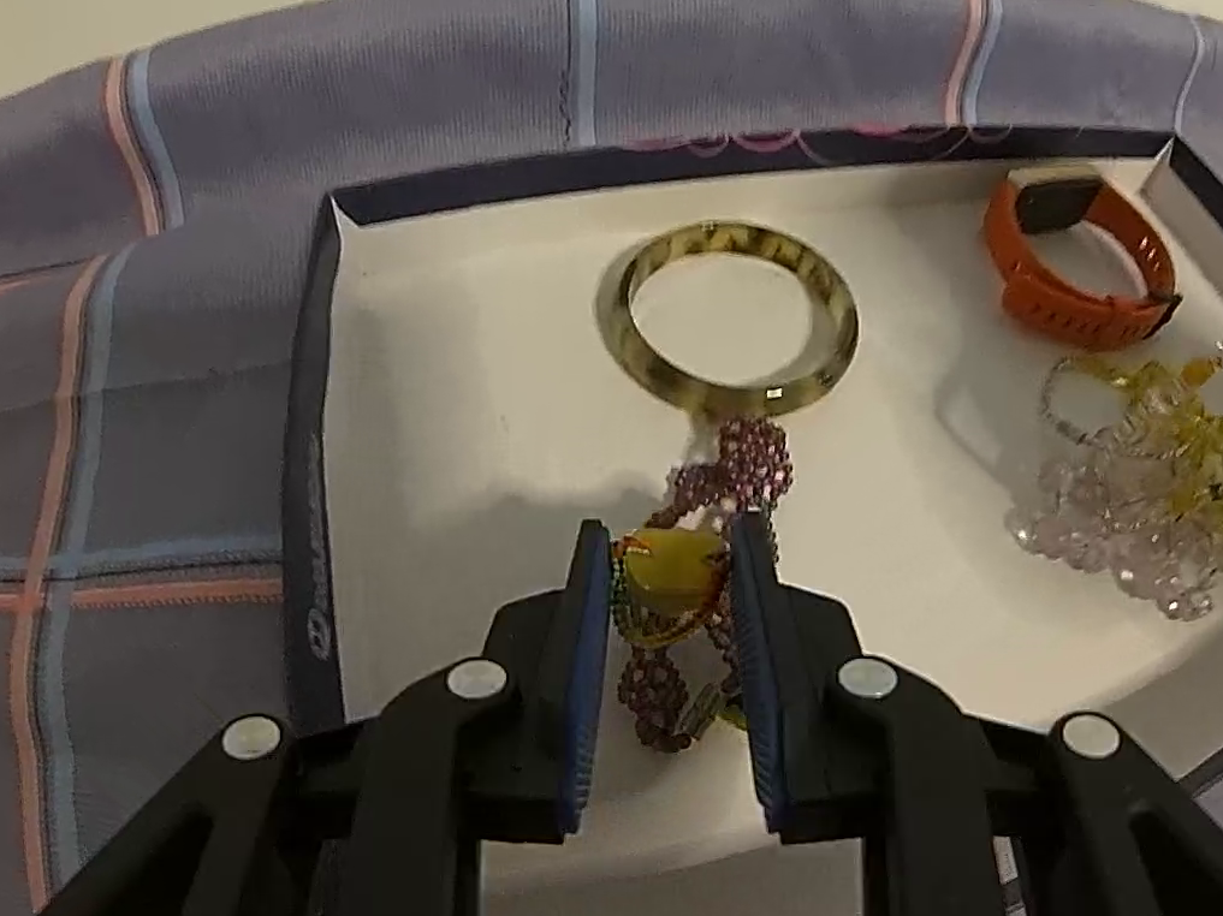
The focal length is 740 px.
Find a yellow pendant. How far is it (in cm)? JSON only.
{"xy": [671, 567], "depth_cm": 11.9}
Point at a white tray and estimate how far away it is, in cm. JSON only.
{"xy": [484, 421], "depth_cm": 16.7}
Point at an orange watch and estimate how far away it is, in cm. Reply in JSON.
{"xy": [1032, 203], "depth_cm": 21.0}
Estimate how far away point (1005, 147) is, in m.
0.216
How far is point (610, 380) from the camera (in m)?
0.176
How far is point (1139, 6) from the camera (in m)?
0.294
